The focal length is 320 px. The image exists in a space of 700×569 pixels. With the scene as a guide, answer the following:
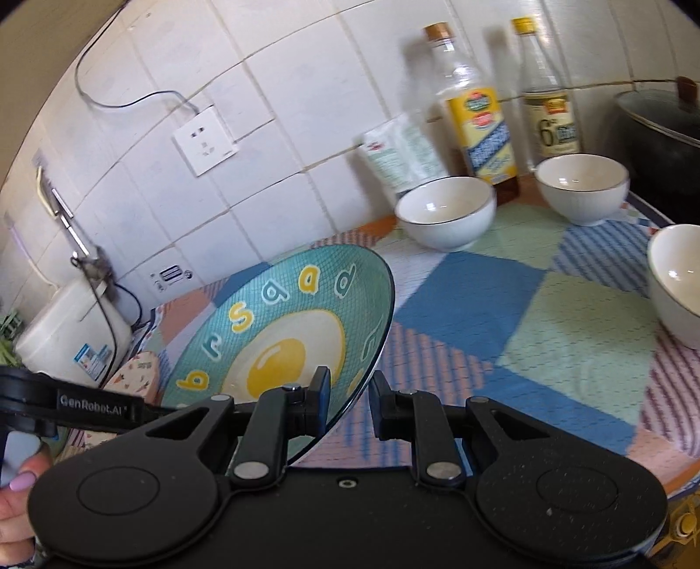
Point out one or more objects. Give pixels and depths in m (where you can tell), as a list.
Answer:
- dark pot [665,127]
- white appliance [75,328]: 0.478 m
- white packet [403,153]: 0.413 m

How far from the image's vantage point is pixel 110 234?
56.3cm

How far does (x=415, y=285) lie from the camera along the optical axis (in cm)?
35.5

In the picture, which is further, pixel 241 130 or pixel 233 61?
pixel 241 130

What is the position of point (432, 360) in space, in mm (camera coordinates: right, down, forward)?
(74, 49, 270)

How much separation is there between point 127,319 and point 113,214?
0.294m

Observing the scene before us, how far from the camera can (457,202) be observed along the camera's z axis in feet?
1.260

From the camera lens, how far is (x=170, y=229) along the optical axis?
1.818 feet

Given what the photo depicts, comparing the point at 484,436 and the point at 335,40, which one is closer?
the point at 484,436

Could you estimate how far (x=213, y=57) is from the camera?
0.357 metres

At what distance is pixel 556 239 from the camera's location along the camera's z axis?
1.004 feet

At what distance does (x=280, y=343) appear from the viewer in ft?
0.685

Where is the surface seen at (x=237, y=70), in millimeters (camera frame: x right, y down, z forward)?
(-161, -344, 373)

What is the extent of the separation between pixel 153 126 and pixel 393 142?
0.401 metres

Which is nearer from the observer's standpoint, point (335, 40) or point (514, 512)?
point (514, 512)

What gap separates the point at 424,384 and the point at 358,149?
0.335 metres

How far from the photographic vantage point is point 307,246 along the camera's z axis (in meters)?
0.550

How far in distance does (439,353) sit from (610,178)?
0.303 metres
